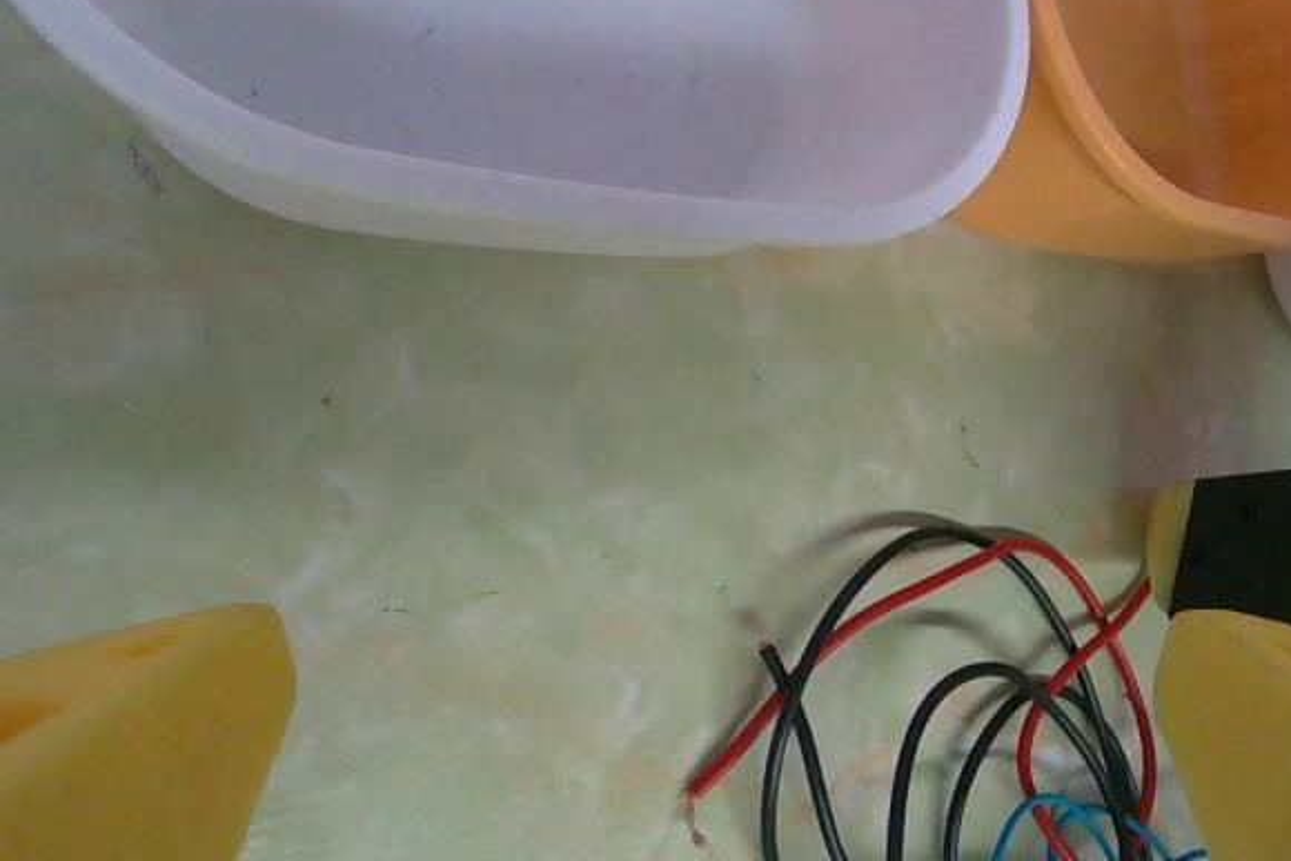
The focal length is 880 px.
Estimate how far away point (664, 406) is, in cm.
18.9
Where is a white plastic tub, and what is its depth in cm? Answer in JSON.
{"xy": [550, 21], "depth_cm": 18.7}
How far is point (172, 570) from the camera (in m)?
0.142
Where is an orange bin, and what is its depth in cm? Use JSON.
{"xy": [1225, 103], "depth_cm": 28.7}
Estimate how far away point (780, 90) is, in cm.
21.0
